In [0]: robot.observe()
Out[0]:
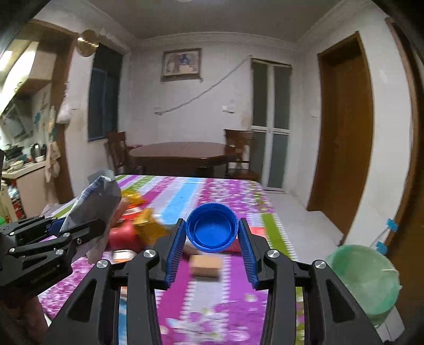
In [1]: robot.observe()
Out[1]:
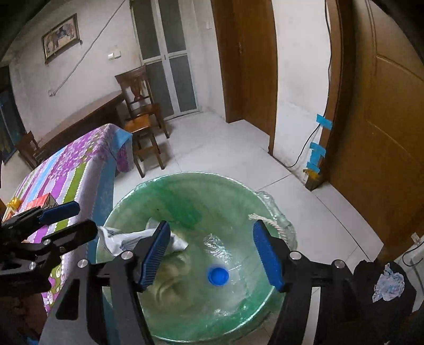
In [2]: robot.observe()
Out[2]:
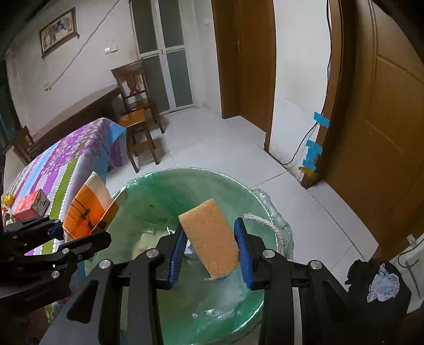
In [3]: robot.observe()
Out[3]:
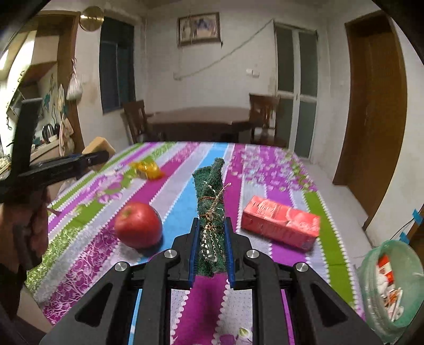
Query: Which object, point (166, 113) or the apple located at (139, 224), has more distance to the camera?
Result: point (166, 113)
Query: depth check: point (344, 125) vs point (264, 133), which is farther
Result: point (264, 133)
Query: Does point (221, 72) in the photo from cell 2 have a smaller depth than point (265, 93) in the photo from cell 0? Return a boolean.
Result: True
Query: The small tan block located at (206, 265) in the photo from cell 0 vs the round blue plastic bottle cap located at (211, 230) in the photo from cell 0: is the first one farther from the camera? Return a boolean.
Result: True
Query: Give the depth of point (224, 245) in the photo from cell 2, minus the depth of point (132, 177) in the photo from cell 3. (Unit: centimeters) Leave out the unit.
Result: -34
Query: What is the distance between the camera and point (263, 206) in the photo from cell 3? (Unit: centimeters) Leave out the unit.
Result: 26
